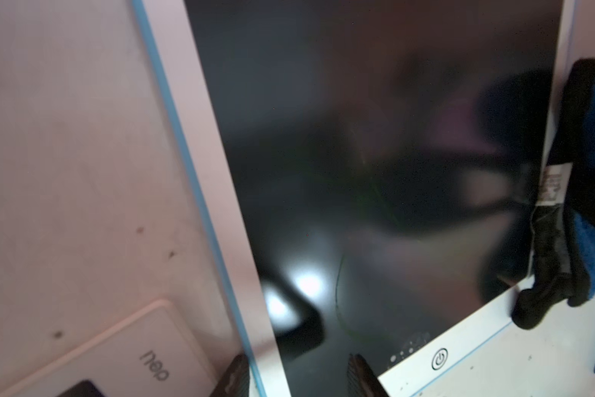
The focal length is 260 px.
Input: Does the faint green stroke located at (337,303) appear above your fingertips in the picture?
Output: Yes.
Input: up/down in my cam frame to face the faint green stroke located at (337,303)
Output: Up.
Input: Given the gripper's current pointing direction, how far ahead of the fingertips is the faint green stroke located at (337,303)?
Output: 1.7 cm.
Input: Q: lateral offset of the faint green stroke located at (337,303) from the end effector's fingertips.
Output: Right: 1.7 cm.
